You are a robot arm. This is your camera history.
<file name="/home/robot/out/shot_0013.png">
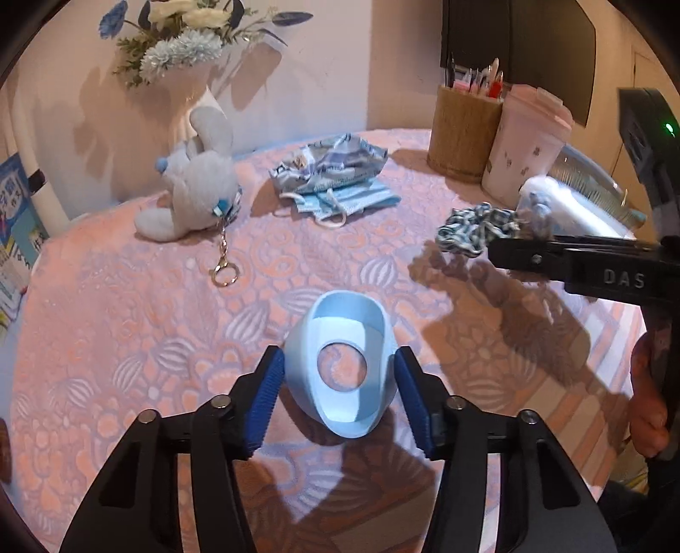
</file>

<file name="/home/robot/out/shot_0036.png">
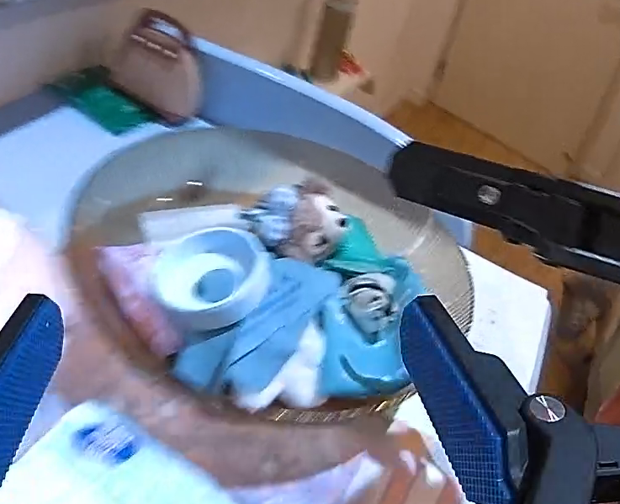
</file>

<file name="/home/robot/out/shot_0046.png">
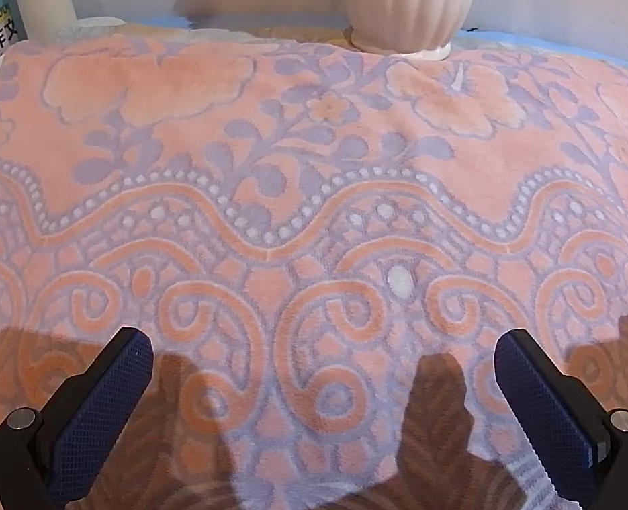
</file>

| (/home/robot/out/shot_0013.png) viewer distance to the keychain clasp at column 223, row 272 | 7.3 inches |
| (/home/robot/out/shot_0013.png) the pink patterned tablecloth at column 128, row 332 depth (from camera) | 5.8 inches |
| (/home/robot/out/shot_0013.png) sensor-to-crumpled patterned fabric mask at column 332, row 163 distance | 8.8 inches |
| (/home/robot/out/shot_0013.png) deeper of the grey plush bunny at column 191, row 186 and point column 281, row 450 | The grey plush bunny at column 191, row 186 |
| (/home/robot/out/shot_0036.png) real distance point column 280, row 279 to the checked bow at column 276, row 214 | 2.3 inches |
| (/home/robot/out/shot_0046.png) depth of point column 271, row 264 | 6.1 inches |
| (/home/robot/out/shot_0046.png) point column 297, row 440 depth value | 4.6 inches |
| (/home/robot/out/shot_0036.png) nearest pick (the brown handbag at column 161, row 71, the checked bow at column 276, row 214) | The checked bow |
